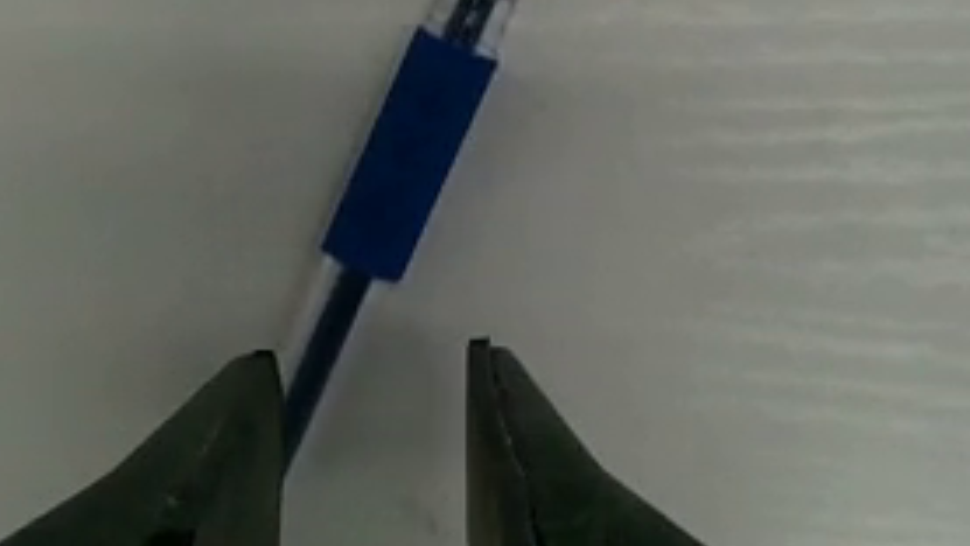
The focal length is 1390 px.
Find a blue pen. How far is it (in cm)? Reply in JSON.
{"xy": [439, 85], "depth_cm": 16.2}
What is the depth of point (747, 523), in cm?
17.3
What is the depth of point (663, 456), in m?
0.173
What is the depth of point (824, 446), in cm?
17.1
